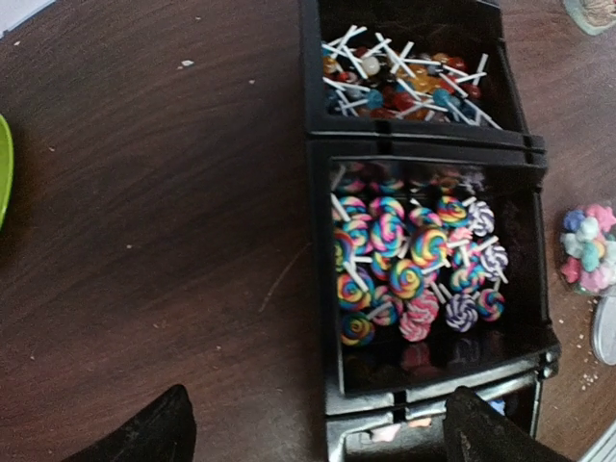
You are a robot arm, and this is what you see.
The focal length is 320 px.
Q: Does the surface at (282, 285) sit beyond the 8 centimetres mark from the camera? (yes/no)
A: yes
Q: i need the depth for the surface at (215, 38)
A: approximately 21.4 centimetres
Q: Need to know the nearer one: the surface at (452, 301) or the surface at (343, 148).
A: the surface at (343, 148)
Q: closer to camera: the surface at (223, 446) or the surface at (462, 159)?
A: the surface at (462, 159)
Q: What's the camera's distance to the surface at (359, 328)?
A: approximately 19.8 centimetres
